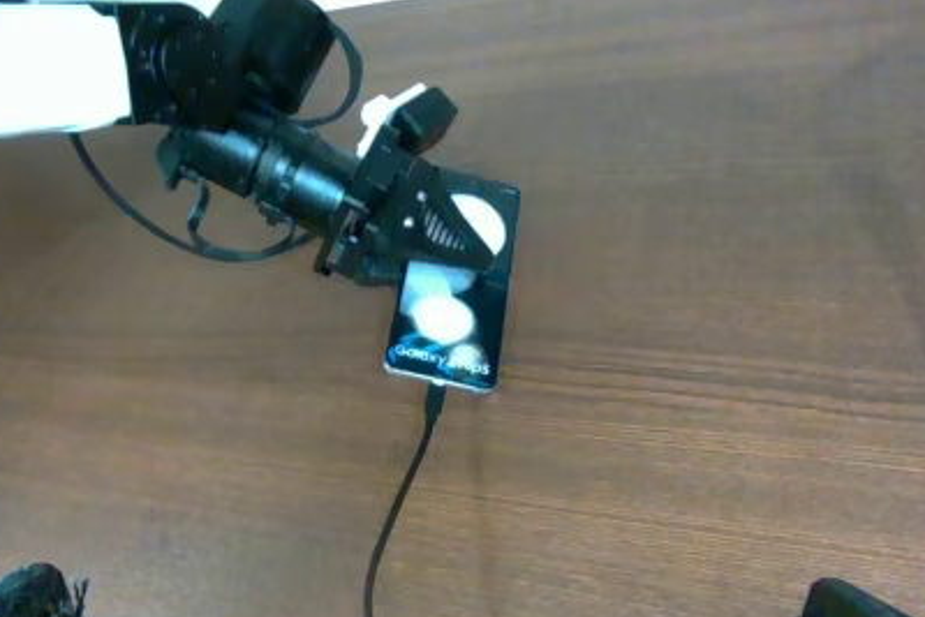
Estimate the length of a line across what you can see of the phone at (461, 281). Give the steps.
True size ≈ 6.8 cm
Endpoints: (409, 269), (508, 292)
Size in pixels = √((508 - 409)² + (292 - 269)²) = 102 px
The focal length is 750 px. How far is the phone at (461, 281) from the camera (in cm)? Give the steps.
Depth = focal length × true size / size in pixels = 750 × 6.8 / 102 = 50.0 cm
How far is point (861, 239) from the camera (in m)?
0.443
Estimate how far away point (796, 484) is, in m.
0.382
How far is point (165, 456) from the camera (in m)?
0.530
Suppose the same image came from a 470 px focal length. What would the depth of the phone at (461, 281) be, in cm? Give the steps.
Depth = focal length × true size / size in pixels = 470 × 6.8 / 102 = 31.3 cm
